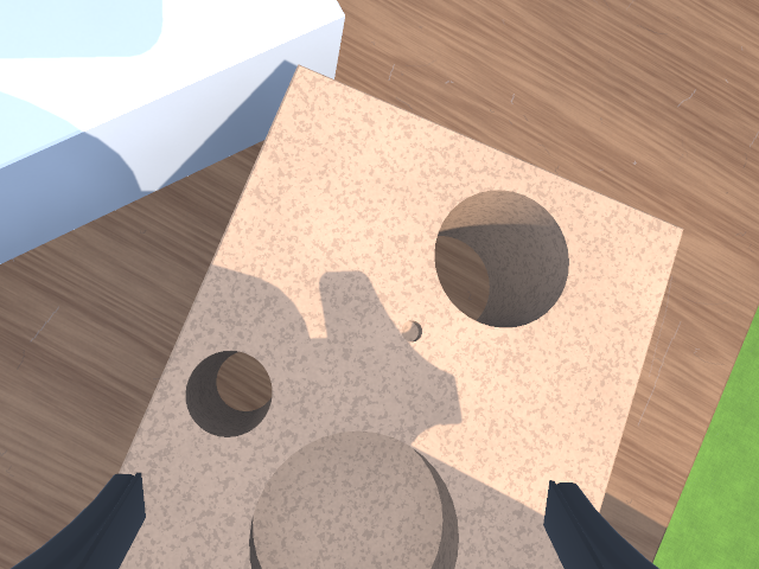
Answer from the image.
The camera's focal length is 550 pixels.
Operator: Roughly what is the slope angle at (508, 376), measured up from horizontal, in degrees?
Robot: 0
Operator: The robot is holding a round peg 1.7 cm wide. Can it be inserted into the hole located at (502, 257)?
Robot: yes
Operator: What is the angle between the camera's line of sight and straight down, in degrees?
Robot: 12
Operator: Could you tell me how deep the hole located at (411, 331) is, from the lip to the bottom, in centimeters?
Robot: 0.4
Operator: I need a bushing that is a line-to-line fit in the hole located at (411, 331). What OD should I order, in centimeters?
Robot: 0.4
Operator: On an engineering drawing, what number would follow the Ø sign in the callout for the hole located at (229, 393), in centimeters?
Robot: 1.7
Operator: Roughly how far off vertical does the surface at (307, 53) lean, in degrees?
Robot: 0
